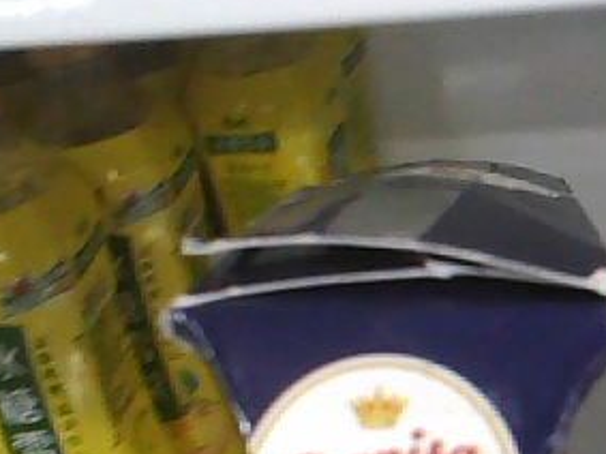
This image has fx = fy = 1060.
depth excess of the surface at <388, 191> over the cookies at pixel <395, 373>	3.2 cm
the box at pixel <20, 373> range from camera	37.4 cm
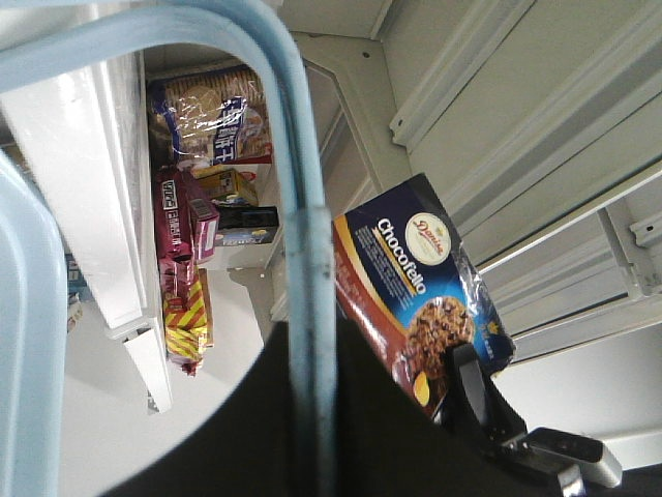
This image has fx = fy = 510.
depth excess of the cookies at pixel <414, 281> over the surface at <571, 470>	7.4 cm
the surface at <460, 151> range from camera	46.2 cm
